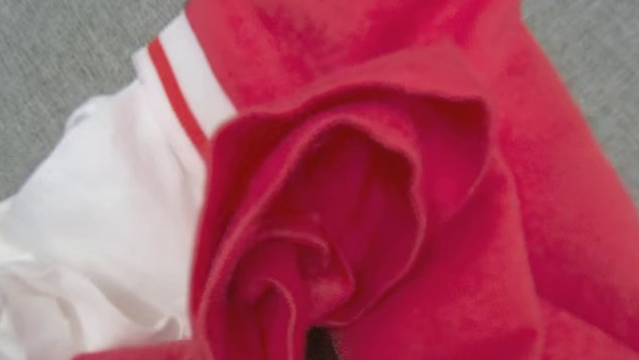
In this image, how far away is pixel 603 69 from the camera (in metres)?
0.093

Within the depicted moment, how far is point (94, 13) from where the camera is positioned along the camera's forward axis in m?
0.118

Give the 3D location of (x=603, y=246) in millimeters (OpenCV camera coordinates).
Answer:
(44, 11, 84)

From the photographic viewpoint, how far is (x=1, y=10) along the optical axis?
12.6 cm

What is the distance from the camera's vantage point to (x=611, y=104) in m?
0.091

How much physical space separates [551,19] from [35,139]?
11.0 cm

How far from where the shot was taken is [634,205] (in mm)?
85

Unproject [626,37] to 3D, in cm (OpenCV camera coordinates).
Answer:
(5.0, -2.3, 9.4)

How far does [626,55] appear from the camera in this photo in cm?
9.3

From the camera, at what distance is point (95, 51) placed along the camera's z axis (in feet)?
0.380

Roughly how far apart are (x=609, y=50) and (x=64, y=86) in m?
0.110

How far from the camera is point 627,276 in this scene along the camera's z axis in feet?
0.264

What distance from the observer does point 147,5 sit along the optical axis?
116 mm

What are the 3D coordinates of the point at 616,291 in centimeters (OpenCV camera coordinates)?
(4.4, 1.7, 8.1)
